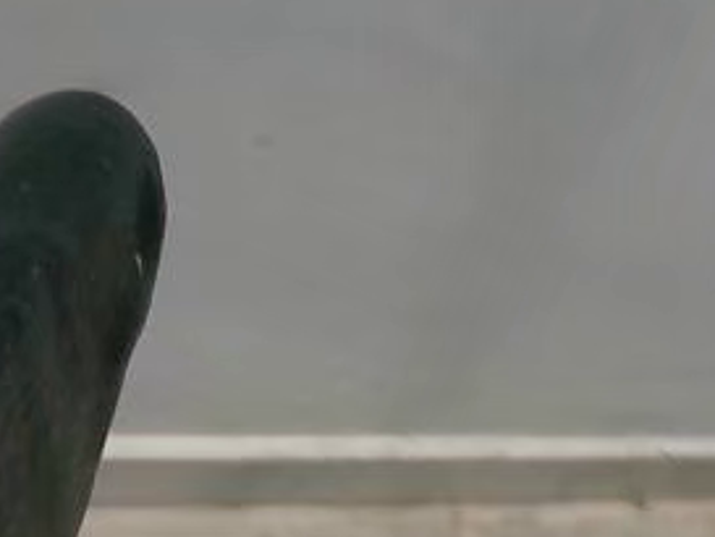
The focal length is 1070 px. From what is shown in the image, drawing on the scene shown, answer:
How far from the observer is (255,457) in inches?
32.40

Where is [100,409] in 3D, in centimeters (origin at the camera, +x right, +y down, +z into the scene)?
(-2.0, 1.1, 8.8)

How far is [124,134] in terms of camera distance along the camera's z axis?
9.7cm

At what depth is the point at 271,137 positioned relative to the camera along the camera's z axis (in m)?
0.568

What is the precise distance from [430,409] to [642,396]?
0.167 meters

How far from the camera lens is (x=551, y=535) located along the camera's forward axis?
90.5 centimetres

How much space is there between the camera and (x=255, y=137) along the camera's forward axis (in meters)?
0.567

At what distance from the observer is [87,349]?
0.082 meters

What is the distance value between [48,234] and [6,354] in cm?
1.2

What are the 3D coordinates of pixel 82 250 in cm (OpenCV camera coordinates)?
(-2.0, -0.1, 7.9)

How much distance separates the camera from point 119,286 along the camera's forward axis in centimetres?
8.8

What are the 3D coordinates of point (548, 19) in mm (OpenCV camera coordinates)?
(96, -126, 523)

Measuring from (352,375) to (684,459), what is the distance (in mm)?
316

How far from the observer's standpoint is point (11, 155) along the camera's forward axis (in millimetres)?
88

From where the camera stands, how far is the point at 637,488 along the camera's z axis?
0.924 metres
